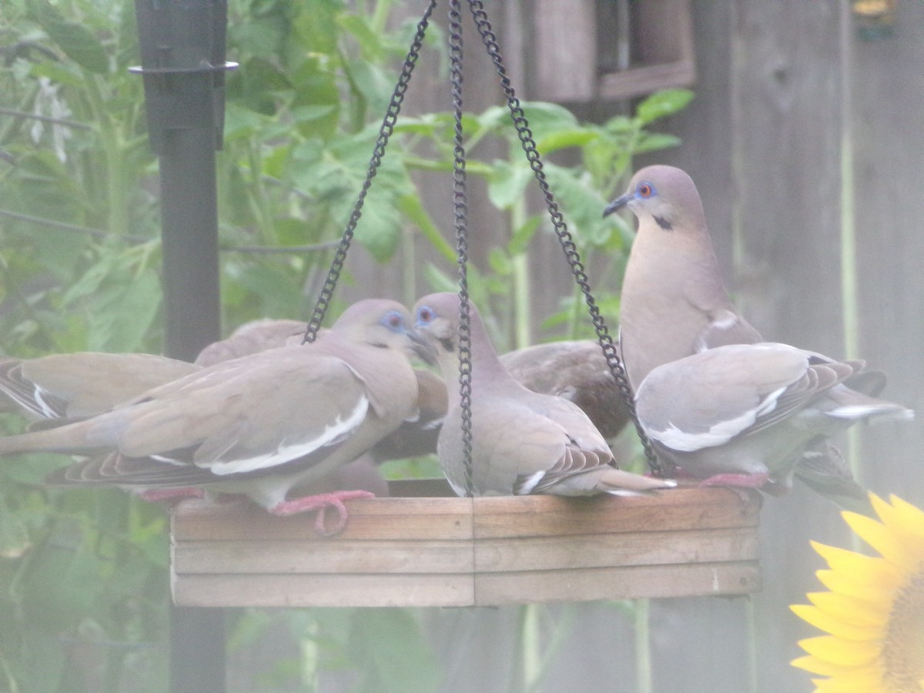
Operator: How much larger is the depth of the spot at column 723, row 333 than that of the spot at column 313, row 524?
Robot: 0.179m
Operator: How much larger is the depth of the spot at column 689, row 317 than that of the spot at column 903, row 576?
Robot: 0.340m
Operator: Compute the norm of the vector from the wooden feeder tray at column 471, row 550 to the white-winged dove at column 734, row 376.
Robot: 0.203m
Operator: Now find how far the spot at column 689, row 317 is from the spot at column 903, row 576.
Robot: 0.367m
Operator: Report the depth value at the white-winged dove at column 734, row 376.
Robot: 0.995m
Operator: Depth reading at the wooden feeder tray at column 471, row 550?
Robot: 0.901m
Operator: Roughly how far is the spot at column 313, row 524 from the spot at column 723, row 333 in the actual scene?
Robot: 0.328m
